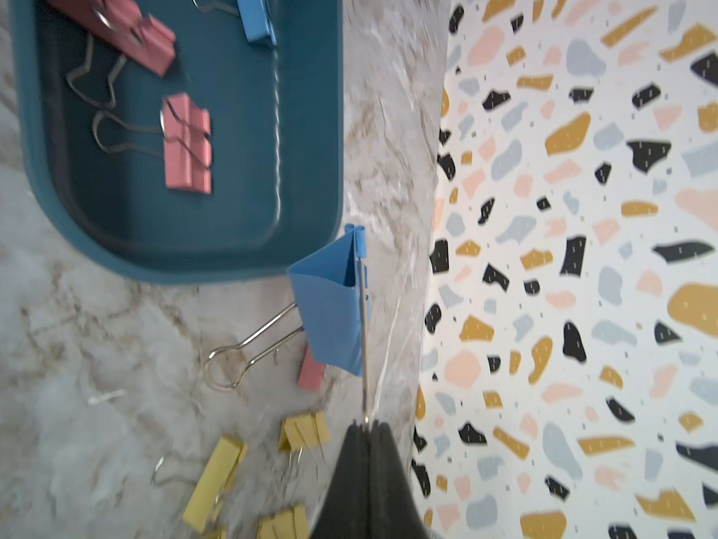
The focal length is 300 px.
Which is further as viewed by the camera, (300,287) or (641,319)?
(641,319)

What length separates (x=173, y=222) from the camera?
20.4cm

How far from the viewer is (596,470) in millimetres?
371

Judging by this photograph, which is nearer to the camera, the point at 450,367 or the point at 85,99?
the point at 85,99

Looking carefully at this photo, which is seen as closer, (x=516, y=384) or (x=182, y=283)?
(x=182, y=283)

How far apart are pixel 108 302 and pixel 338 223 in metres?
0.150

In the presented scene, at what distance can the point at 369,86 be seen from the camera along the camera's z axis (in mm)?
355

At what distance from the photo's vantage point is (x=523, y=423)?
426mm

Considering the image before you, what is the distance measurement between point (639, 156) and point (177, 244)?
20.39 inches

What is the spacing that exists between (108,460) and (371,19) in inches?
17.52

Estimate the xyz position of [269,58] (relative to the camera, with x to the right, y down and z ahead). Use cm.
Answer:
(-7.3, -16.1, 25.0)

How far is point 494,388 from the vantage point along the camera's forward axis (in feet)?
1.491

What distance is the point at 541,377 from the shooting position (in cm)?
41.7

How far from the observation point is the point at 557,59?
0.433 metres

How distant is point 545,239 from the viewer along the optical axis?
0.428 m

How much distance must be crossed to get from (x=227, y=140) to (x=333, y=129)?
7.9cm

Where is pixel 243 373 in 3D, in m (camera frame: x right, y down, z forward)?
(-0.094, 0.080, 0.252)

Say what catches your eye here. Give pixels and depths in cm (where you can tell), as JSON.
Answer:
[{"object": "bench", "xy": [85, 350], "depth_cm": 17.7}, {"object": "storage box", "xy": [179, 261]}, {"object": "blue binder clip", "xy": [330, 307], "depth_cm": 11.1}]
